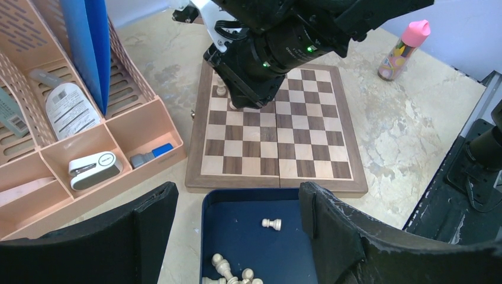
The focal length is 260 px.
After a 10 centimetres push forward along its pointing axis, is the end effector still shy of the dark blue tray at (264,249)?
No
The gripper must shift which way to line up with the dark blue tray at (264,249), left or right?
Right.
